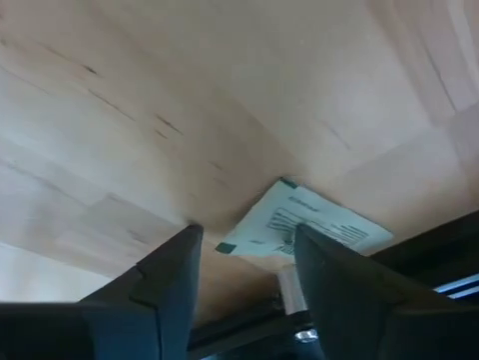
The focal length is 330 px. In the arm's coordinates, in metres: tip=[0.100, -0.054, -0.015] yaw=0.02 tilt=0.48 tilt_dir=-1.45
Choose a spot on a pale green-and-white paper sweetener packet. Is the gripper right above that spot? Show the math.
Pale green-and-white paper sweetener packet: at (279, 215)
Where the gripper would land: (247, 232)
Error right in the picture ≈ 0.010 m
Error up in the picture ≈ 0.010 m
Picture right, in the arm's axes = (cos(yaw), sin(yaw)) = (cos(0.02), sin(0.02)) = (1.000, 0.020)
Picture up, in the arm's axes = (-sin(yaw), cos(yaw)) = (-0.020, 1.000)
Move = error right * picture right + error up * picture up = 0.010 * (1.000, 0.020) + 0.010 * (-0.020, 1.000) = (0.010, 0.010) m
Goal = tip + move = (0.100, -0.054) + (0.010, 0.010) = (0.110, -0.044) m
Distance to move = sqrt(0.010^2 + 0.010^2) = 0.014 m
Lined up (within 0.02 m)? 0.014 < 0.02, so yes
